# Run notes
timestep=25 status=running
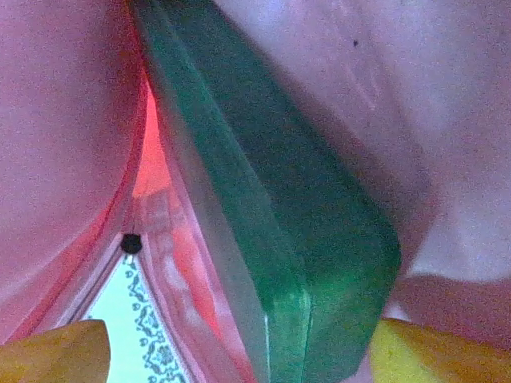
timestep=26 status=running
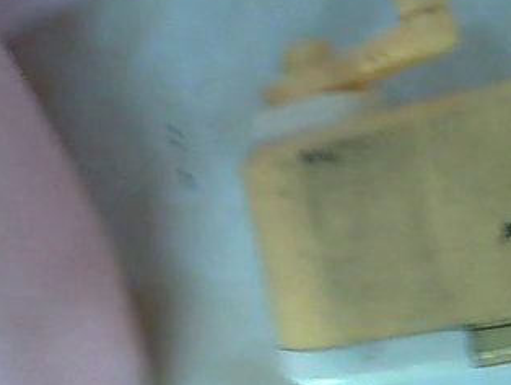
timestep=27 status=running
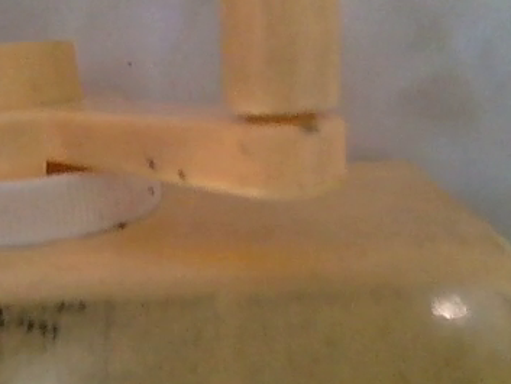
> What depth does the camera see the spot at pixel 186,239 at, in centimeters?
That's 6.8 centimeters.
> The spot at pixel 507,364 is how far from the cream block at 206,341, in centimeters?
Somewhere around 3.5 centimeters.
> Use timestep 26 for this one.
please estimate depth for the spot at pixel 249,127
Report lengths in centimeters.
That's 19.9 centimeters.
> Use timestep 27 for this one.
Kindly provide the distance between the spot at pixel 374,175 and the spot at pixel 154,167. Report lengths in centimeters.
It comes to 4.4 centimeters.
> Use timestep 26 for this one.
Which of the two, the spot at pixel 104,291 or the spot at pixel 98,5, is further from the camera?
The spot at pixel 98,5 is deeper.
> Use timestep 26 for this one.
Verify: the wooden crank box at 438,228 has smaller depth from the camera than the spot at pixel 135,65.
Yes.
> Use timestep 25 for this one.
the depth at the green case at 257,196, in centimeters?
8.4 centimeters, roughly.
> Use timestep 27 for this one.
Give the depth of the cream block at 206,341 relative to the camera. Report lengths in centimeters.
6.4 centimeters from the camera.
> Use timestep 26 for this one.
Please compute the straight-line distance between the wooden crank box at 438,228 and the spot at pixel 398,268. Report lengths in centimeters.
1.2 centimeters or so.
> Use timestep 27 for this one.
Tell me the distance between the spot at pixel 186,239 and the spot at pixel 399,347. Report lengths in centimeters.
Estimated: 2.7 centimeters.
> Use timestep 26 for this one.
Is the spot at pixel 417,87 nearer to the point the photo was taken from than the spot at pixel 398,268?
No.
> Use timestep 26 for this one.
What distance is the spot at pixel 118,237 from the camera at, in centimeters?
Roughly 21.8 centimeters from the viewpoint.
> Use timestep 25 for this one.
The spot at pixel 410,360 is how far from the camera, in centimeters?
Roughly 7.5 centimeters.
